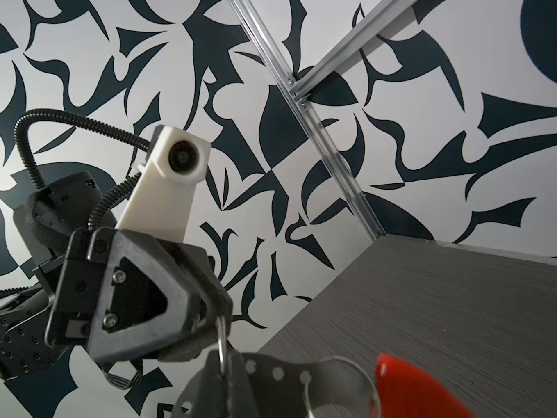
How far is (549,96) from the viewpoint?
1.253 ft

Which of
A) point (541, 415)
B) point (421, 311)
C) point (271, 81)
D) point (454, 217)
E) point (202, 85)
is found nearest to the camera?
point (541, 415)

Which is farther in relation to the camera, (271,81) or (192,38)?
(271,81)

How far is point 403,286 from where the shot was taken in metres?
0.561

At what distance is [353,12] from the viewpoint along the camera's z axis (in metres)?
0.483

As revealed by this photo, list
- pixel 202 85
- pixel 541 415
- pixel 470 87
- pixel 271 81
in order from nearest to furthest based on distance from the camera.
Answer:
pixel 541 415, pixel 470 87, pixel 202 85, pixel 271 81

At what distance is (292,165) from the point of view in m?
0.718

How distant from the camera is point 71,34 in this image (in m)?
0.517

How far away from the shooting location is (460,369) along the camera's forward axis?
1.296ft

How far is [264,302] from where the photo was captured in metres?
0.699

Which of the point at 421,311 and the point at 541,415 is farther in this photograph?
the point at 421,311

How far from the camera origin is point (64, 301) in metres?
0.133

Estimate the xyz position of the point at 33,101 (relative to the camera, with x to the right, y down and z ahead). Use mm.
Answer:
(-513, -211, 492)

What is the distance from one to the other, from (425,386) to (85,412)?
750mm

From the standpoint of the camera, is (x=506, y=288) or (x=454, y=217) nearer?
(x=506, y=288)

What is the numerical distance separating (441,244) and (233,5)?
0.674m

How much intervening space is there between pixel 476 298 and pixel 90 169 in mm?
727

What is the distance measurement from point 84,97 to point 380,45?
58.5 centimetres

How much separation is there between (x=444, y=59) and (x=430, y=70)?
24 mm

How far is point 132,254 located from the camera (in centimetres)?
13.0

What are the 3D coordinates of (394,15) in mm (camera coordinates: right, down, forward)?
(155, -251, 416)

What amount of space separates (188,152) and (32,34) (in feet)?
2.086

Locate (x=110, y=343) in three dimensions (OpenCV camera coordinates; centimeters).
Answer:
(-8.1, 6.1, 12.0)
